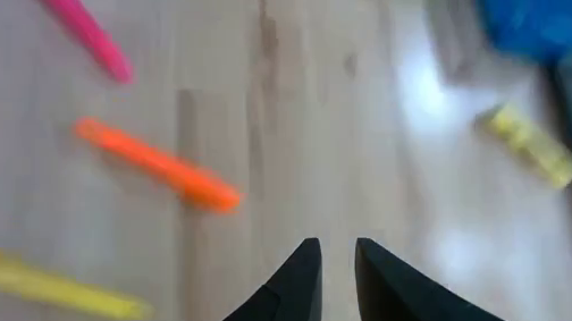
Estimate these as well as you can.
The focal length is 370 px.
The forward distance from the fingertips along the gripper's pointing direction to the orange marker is 8.5 cm.
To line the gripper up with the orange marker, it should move 8.7 cm to the left and 0.4 cm up.
